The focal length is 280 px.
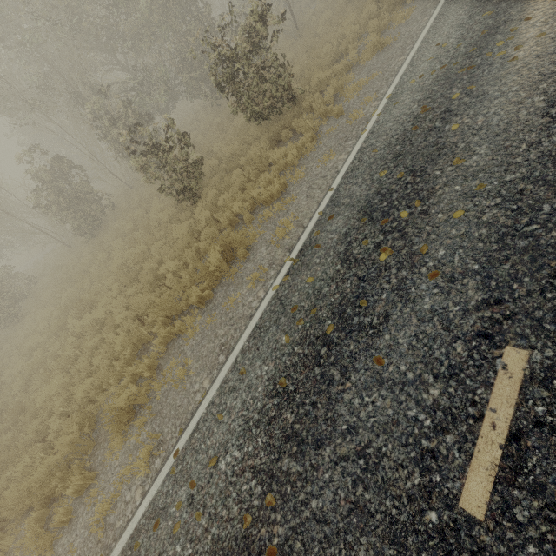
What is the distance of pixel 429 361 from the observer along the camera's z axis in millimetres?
3057

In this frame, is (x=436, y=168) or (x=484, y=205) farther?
(x=436, y=168)

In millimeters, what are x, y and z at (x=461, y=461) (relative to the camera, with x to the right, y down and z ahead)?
(1633, 1633, 2471)

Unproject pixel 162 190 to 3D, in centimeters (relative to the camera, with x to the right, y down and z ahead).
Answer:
(-412, -310, 988)

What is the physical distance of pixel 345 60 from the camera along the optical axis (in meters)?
9.56

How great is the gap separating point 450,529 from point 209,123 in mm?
19348

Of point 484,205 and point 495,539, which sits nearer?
point 495,539

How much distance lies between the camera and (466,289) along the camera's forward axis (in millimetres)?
3250

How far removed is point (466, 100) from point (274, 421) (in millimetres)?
6392

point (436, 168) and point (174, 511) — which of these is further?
point (436, 168)

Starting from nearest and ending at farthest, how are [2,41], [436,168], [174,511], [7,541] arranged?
[174,511]
[436,168]
[7,541]
[2,41]

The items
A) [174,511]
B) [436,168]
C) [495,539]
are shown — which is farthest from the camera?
[436,168]

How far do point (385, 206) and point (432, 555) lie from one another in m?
4.35

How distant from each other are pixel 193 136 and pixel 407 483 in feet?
61.9

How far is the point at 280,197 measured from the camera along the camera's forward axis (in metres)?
7.50

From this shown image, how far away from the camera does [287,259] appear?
5.58 metres

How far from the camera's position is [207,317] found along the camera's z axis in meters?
6.34

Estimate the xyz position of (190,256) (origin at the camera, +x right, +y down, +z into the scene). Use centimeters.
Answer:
(-257, -63, 817)

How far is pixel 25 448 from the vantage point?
24.6ft

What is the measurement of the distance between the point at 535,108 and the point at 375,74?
5.58 m

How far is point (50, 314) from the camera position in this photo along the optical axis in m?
12.4

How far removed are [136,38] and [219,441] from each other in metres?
18.8

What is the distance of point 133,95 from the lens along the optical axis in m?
15.3
